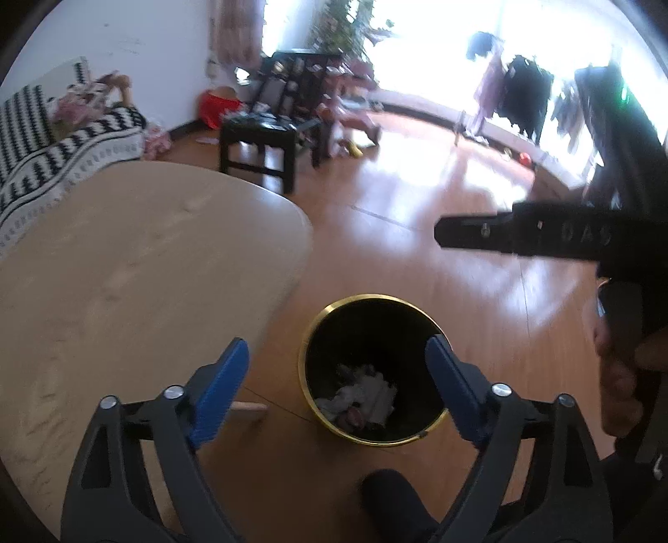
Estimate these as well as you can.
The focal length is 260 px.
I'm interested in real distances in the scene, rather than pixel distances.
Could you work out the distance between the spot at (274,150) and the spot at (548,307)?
about 5.5 feet

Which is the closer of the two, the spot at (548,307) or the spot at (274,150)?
the spot at (548,307)

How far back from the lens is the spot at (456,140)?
about 7.0 feet

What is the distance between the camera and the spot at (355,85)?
about 4.4 feet

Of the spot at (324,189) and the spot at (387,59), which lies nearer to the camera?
the spot at (324,189)

